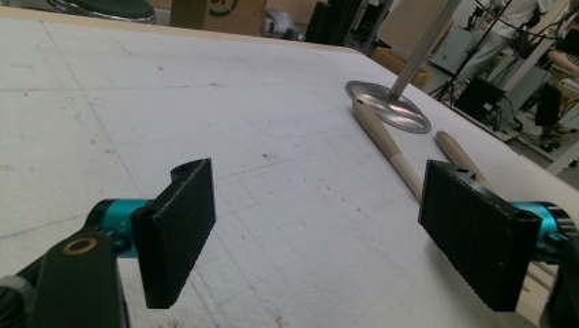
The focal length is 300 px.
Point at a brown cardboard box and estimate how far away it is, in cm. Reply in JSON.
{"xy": [228, 17], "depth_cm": 174.9}
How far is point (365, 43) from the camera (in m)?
3.548
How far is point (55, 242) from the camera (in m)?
0.142
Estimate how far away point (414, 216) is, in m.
0.262
